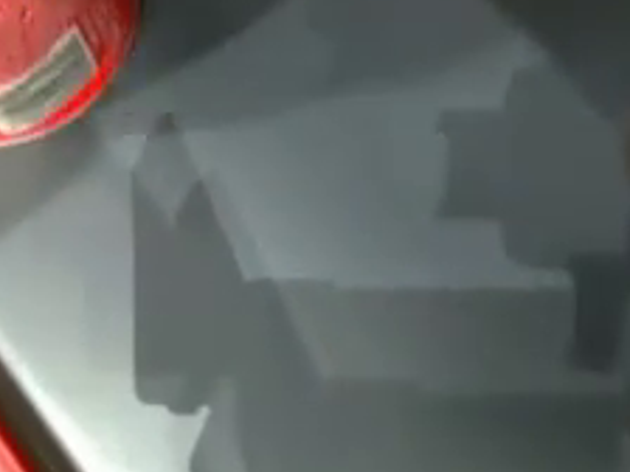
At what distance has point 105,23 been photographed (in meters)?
0.194

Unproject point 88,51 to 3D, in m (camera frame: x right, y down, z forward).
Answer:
(-0.049, -0.040, 0.192)

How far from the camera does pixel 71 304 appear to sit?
0.704ft

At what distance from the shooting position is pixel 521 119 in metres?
0.227

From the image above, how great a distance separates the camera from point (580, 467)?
21.7cm

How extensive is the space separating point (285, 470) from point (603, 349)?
78mm

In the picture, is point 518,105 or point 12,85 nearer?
point 12,85

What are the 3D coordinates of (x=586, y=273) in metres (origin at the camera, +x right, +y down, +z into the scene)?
(0.062, 0.008, 0.223)

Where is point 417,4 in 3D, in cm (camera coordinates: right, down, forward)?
(2.5, -5.9, 23.0)

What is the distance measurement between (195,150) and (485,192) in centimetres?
7.0

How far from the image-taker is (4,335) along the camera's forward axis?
0.698ft

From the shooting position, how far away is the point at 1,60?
0.549ft

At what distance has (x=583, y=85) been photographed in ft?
0.750

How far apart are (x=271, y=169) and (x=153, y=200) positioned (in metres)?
0.029

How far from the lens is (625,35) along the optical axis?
0.230 m

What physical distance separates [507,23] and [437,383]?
0.089 m

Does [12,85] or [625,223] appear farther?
[625,223]

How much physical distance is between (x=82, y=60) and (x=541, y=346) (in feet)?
0.402

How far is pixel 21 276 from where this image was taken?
21.5cm

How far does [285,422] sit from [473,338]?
4.7cm
